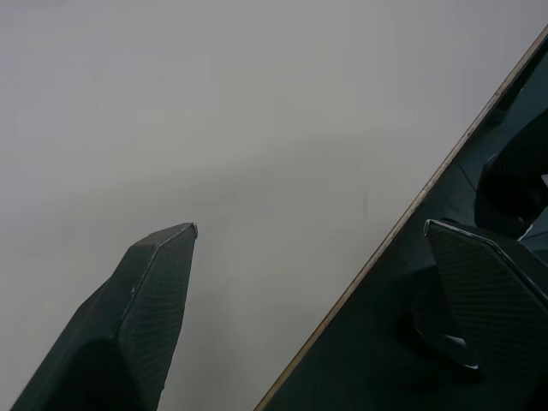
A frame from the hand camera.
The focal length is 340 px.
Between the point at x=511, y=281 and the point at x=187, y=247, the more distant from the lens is the point at x=187, y=247.
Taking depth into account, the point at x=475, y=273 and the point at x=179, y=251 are three inches apart.
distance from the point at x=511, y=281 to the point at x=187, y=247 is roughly three inches
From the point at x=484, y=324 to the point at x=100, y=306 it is three inches.
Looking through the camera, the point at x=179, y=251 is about three inches away.
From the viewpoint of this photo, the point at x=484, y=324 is three inches away.
